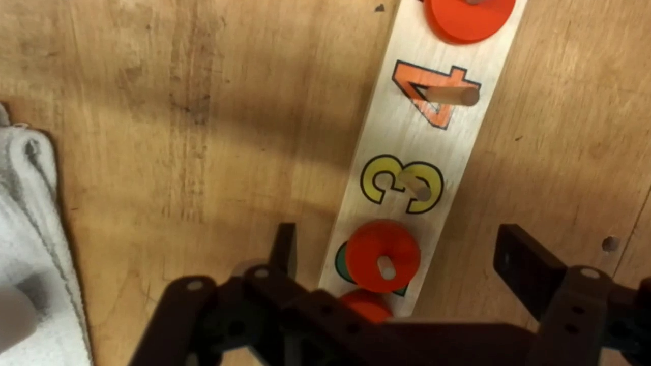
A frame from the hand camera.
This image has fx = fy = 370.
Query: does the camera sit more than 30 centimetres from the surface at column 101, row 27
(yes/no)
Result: no
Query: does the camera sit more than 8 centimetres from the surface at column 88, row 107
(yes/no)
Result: yes
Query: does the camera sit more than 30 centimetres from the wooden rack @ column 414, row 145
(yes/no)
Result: no
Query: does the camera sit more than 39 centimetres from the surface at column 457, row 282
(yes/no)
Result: no
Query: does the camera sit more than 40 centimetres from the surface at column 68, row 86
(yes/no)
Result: no
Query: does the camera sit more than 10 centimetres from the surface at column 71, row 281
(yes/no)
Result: yes
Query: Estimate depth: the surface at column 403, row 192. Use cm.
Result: about 19.0 centimetres
